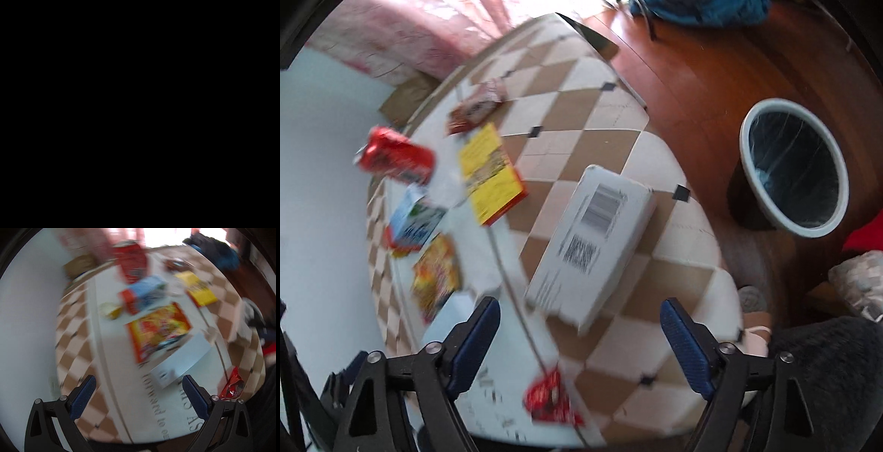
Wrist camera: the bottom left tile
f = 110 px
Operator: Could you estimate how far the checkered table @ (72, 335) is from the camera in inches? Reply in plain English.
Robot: The distance from the camera to the checkered table @ (72, 335) is 9.3 inches.
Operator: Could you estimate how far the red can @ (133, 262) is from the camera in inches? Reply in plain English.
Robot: The distance from the camera to the red can @ (133, 262) is 6.4 inches.
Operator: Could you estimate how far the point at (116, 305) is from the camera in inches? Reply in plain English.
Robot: The distance from the camera to the point at (116, 305) is 8.8 inches.
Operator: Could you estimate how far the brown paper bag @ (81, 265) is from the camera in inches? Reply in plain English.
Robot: The distance from the camera to the brown paper bag @ (81, 265) is 26.0 inches.
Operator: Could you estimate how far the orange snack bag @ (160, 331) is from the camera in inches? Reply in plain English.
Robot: The distance from the camera to the orange snack bag @ (160, 331) is 6.7 inches.
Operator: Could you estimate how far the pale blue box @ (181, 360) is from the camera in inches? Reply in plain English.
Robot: The distance from the camera to the pale blue box @ (181, 360) is 5.7 inches.
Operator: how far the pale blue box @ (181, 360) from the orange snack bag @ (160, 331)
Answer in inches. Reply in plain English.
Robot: The estimated distance from the orange snack bag @ (160, 331) to the pale blue box @ (181, 360) is 2.3 inches.
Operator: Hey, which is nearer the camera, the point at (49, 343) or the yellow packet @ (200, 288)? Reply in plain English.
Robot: In the depth comparison of the point at (49, 343) and the yellow packet @ (200, 288), the closer one is the yellow packet @ (200, 288).
